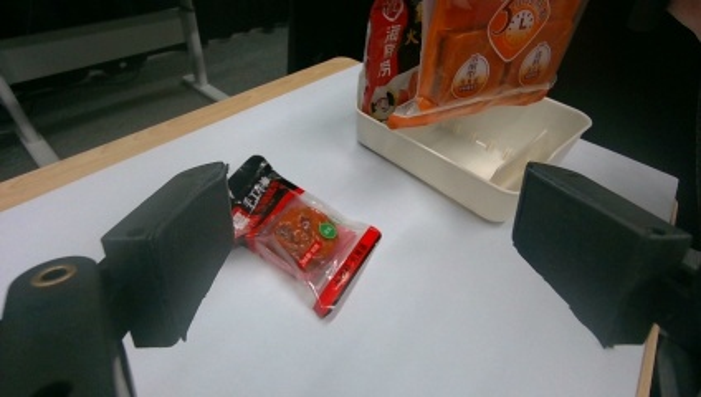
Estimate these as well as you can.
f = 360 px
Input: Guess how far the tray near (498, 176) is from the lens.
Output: Approx. 0.377 meters.
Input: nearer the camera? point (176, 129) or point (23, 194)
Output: Point (23, 194).
